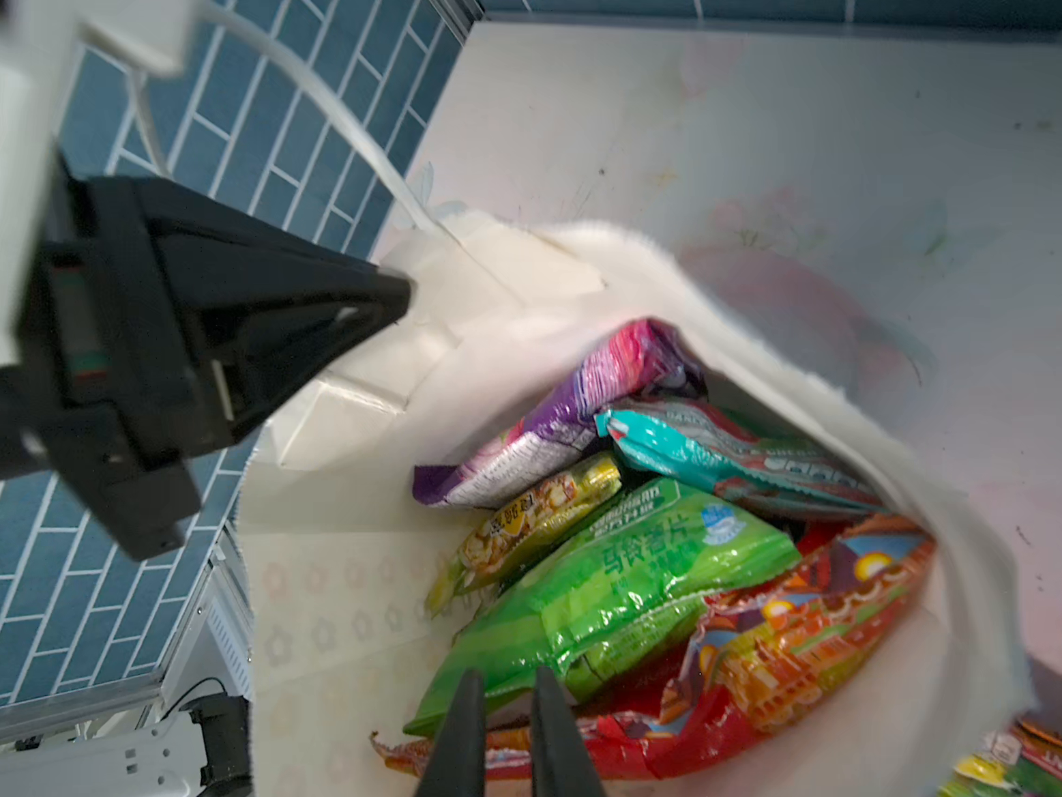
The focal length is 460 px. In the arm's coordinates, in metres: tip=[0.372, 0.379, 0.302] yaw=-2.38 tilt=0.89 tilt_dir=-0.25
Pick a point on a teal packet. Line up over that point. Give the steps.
Teal packet: at (719, 454)
Spot straight below the gripper: (627, 633)
Gap right in the picture: about 0.032 m
Gap up in the picture: about 0.065 m
Picture right, in the arm's axes = (cos(yaw), sin(yaw)) = (cos(-2.38), sin(-2.38)) = (-0.724, -0.690)
Picture up, in the arm's axes = (-sin(yaw), cos(yaw)) = (0.690, -0.724)
Move = gap right * picture right + gap up * picture up = 0.032 * (-0.724, -0.690) + 0.065 * (0.690, -0.724) = (0.022, -0.069) m
Goal = tip + move = (0.372, 0.379) + (0.022, -0.069) = (0.394, 0.310) m
Distance to move = sqrt(0.022^2 + (-0.069)^2) = 0.072 m
Lined up to begin with (within 0.02 m)? 0.072 >= 0.02, so no
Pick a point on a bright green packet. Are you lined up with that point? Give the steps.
Bright green packet: at (613, 589)
Spot straight below the gripper: (627, 633)
Gap right in the picture: about -0.004 m
Gap up in the picture: about 0.015 m
Picture right, in the arm's axes = (cos(yaw), sin(yaw)) = (cos(-2.38), sin(-2.38)) = (-0.724, -0.690)
Picture up, in the arm's axes = (-sin(yaw), cos(yaw)) = (0.690, -0.724)
Move = gap right * picture right + gap up * picture up = -0.004 * (-0.724, -0.690) + 0.015 * (0.690, -0.724) = (0.013, -0.008) m
Goal = tip + move = (0.372, 0.379) + (0.013, -0.008) = (0.385, 0.371) m
Distance to move = sqrt(0.013^2 + (-0.008)^2) = 0.015 m
Lined up (within 0.02 m)? 0.015 < 0.02, so yes
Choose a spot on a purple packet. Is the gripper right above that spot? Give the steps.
Purple packet: at (578, 404)
Spot straight below the gripper: (627, 633)
Gap right in the picture: about -0.021 m
Gap up in the picture: about 0.088 m
Picture right, in the arm's axes = (cos(yaw), sin(yaw)) = (cos(-2.38), sin(-2.38)) = (-0.724, -0.690)
Picture up, in the arm's axes = (-sin(yaw), cos(yaw)) = (0.690, -0.724)
Move = gap right * picture right + gap up * picture up = -0.021 * (-0.724, -0.690) + 0.088 * (0.690, -0.724) = (0.076, -0.049) m
Goal = tip + move = (0.372, 0.379) + (0.076, -0.049) = (0.448, 0.330) m
Distance to move = sqrt(0.076^2 + (-0.049)^2) = 0.090 m
Lined up (within 0.02 m)? 0.090 >= 0.02, so no
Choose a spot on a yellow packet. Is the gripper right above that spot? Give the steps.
Yellow packet: at (528, 517)
Spot straight below the gripper: (627, 633)
Gap right in the picture: about -0.062 m
Gap up in the picture: about 0.044 m
Picture right, in the arm's axes = (cos(yaw), sin(yaw)) = (cos(-2.38), sin(-2.38)) = (-0.724, -0.690)
Picture up, in the arm's axes = (-sin(yaw), cos(yaw)) = (0.690, -0.724)
Move = gap right * picture right + gap up * picture up = -0.062 * (-0.724, -0.690) + 0.044 * (0.690, -0.724) = (0.075, 0.011) m
Goal = tip + move = (0.372, 0.379) + (0.075, 0.011) = (0.447, 0.390) m
Distance to move = sqrt(0.075^2 + 0.011^2) = 0.076 m
Lined up (within 0.02 m)? 0.076 >= 0.02, so no
